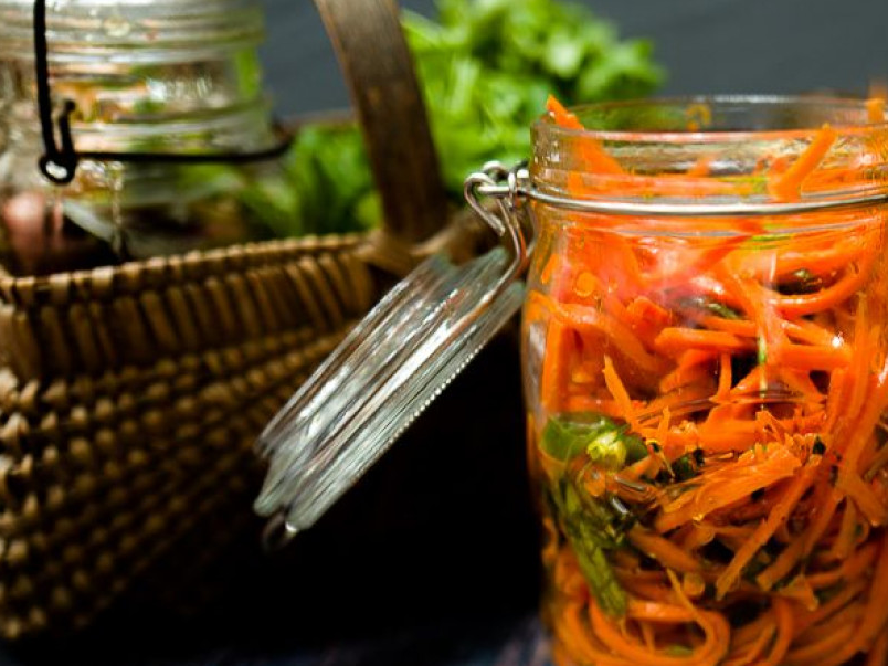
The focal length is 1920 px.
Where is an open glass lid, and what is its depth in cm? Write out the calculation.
Location: (384, 378)
Edges: (262, 513), (520, 228)
Apparent size = √((520 − 262)² + (513 − 228)²) = 384 px
True size ≈ 9.4 cm
Depth = focal length × true size ÷ apparent size = 1920 × 9.4 ÷ 384 = 47.0 cm
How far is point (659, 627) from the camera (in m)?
0.46
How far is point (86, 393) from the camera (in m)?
0.51
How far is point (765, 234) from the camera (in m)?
0.44
